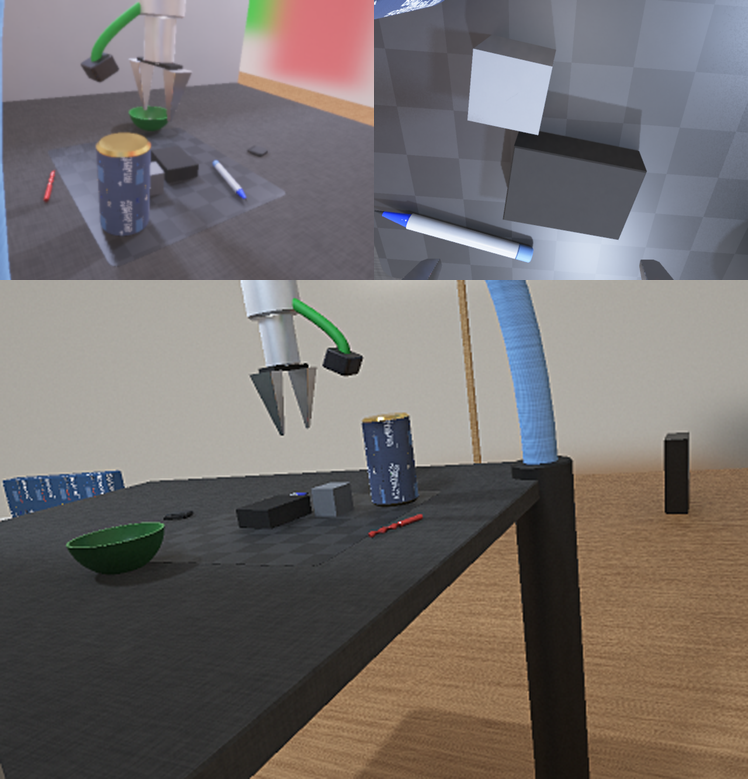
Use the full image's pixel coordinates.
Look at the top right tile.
For this image, determine the depth of the marker at (460, 235). Roughly is fine.
Answer:
243 mm
For this image, determine the depth of the cube at (509, 83). Roughly is fine.
Answer:
152 mm
For this image, determine the depth of the box at (572, 184). Roughly is fine.
Answer:
195 mm
